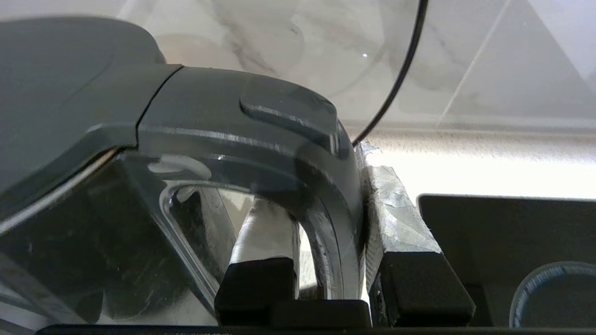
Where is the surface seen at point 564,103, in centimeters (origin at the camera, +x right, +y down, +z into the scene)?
(31.0, -8.2, 34.6)

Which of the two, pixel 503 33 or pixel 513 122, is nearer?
pixel 503 33

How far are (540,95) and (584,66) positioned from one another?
0.04 metres

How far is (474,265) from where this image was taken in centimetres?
33.5

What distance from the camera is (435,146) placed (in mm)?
401

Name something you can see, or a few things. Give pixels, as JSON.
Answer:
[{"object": "electric kettle", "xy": [70, 139]}]

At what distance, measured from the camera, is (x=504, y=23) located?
0.889 feet

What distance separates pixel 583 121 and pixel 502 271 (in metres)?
0.22

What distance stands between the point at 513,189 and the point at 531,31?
0.653 feet

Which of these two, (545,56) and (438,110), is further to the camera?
(438,110)

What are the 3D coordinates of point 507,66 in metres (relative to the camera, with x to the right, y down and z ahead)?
(0.218, -0.111, 0.308)

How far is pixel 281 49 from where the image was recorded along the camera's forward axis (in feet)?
1.00

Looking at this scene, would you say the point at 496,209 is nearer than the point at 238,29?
No

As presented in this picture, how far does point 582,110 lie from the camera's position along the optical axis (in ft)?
1.16

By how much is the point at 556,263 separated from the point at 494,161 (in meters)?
0.14

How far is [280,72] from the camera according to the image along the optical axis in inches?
12.90

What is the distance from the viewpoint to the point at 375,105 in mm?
360

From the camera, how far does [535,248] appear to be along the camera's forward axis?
0.35 meters
